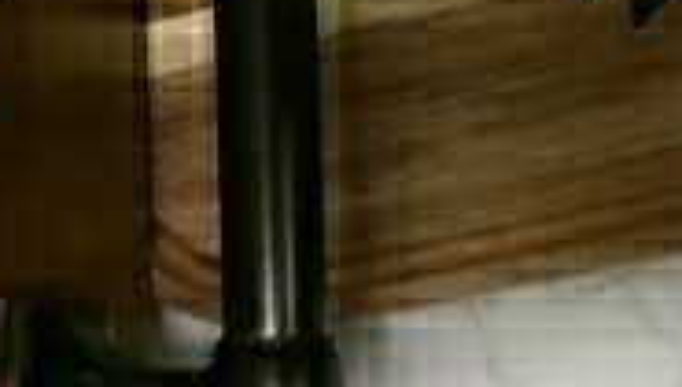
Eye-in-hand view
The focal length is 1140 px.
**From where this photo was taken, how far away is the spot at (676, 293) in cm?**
approximately 29.1 centimeters

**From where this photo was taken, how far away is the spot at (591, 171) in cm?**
approximately 29.0 centimeters

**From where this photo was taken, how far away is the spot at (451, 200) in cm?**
approximately 29.8 centimeters

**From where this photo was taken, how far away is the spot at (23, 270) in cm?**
approximately 24.0 centimeters

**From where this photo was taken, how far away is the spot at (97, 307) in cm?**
approximately 25.6 centimeters

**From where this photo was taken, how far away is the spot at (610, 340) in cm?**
approximately 29.4 centimeters

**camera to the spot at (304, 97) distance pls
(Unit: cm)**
approximately 23.8 centimeters

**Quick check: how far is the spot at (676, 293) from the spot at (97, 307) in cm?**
approximately 14.5 centimeters

